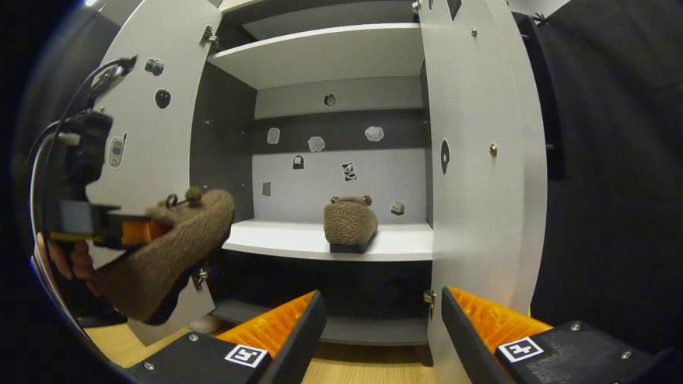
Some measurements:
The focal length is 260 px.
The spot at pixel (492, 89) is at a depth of 123 millimeters.
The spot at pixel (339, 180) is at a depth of 674 millimeters.
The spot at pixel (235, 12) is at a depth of 413 millimeters.
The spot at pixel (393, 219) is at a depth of 652 millimeters.
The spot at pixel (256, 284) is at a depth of 583 millimeters.
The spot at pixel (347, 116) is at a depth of 653 millimeters.
